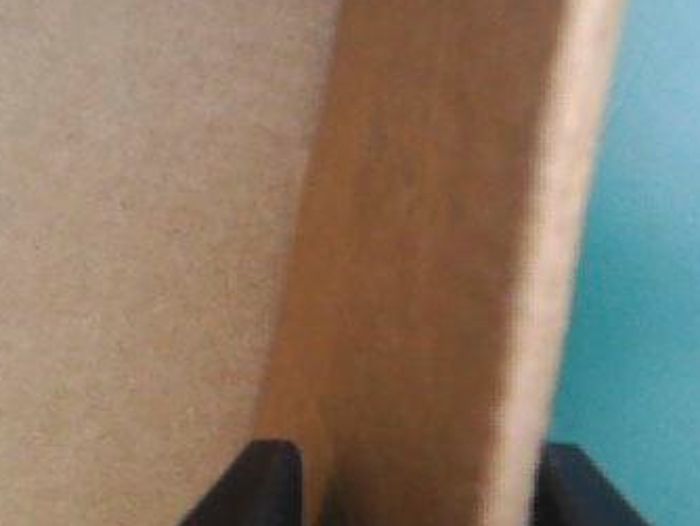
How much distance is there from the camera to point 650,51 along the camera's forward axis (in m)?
0.166

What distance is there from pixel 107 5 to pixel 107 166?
2.6 centimetres

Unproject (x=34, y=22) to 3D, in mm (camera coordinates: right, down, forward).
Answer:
(-51, -39, 172)

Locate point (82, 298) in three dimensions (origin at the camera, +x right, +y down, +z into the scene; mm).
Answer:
(-45, 6, 180)

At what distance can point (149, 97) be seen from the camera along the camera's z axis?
0.172m

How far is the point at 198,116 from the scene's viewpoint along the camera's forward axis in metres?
0.172

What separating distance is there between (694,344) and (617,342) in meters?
0.013

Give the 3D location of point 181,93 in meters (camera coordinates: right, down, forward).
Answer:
(-0.028, -0.028, 0.171)

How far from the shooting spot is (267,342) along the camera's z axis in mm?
178

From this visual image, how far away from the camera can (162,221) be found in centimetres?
17.6

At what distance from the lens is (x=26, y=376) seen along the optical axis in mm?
184

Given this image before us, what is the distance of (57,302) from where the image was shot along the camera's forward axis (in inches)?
7.11

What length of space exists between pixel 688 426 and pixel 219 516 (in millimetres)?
106

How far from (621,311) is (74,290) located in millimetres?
93

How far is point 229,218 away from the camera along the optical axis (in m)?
0.174

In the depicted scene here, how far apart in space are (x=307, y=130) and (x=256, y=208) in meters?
0.016

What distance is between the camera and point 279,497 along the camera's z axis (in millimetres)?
105
